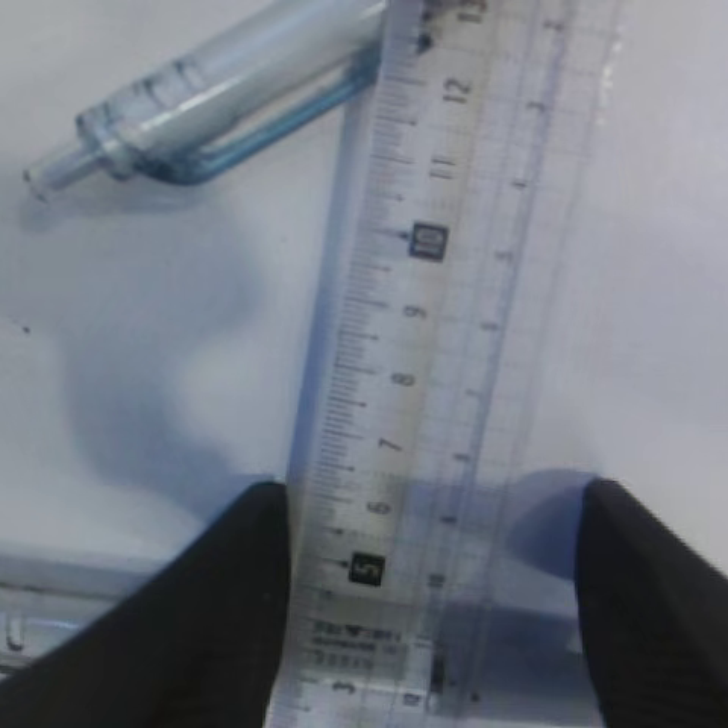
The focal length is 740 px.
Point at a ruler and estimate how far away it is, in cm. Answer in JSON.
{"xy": [460, 188], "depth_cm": 10.2}
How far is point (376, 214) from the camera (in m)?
0.103
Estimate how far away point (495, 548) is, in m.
0.115
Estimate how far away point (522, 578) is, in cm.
12.3
